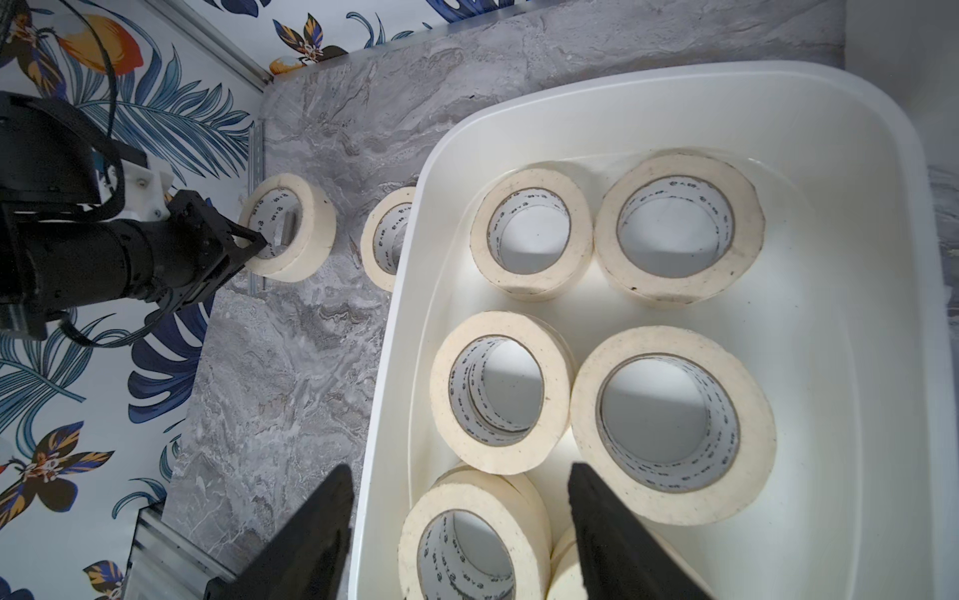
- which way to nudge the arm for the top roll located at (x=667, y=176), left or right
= right
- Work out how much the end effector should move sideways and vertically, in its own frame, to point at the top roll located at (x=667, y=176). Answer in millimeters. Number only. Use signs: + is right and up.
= 170, 44
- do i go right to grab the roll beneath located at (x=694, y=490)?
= yes
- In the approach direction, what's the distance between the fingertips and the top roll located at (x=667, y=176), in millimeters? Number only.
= 234
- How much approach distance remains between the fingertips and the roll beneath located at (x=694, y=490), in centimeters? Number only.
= 7.4
